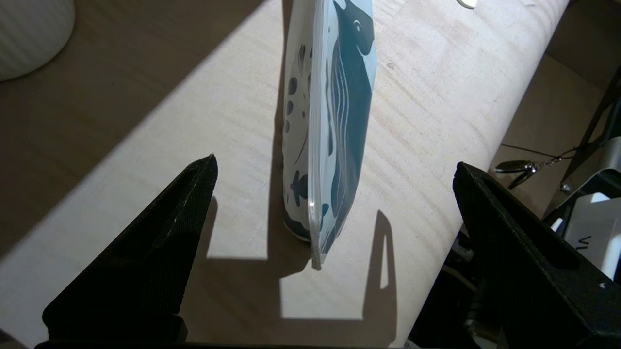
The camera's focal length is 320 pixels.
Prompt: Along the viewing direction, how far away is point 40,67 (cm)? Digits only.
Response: 17.7

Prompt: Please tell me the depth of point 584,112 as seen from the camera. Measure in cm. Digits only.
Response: 130.0

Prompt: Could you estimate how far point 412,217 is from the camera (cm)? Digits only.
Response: 19.9

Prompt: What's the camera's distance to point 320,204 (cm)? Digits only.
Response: 10.8

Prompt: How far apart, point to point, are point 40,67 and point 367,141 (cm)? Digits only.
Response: 19.6

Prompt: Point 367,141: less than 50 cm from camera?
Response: Yes

